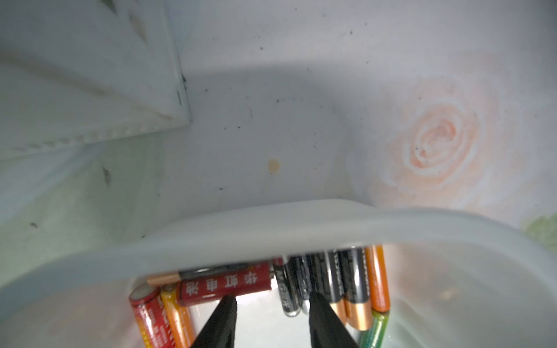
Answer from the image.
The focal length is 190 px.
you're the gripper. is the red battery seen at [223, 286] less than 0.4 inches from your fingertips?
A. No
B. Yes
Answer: A. No
